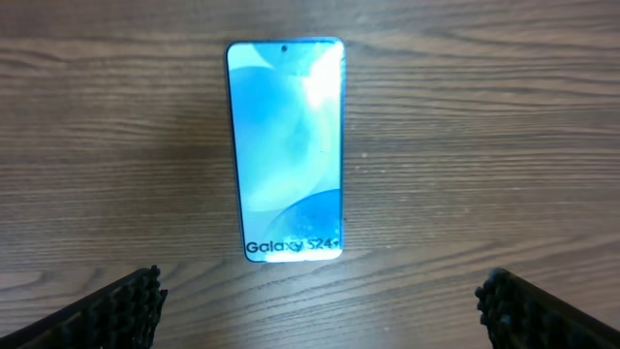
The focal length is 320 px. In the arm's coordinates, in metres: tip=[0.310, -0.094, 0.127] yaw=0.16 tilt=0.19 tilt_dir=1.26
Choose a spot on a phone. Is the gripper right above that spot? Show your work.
Phone: at (286, 149)
Where the gripper would land: (293, 170)
Gap right in the image ≈ -0.005 m
Gap up in the image ≈ 0.015 m
Image right, in the arm's axes = (cos(yaw), sin(yaw)) = (cos(0.16), sin(0.16)) = (0.987, 0.159)
Image up, in the arm's axes = (-sin(yaw), cos(yaw)) = (-0.159, 0.987)
Move = gap right × image right + gap up × image up = -0.005 × (0.987, 0.159) + 0.015 × (-0.159, 0.987) = (-0.007, 0.014) m
Goal = tip + move = (0.310, -0.094) + (-0.007, 0.014) = (0.303, -0.080) m
Length of the move = √((-0.007)² + 0.014²) = 0.016 m
Lined up (within 0.02 m)? 0.016 < 0.02, so yes
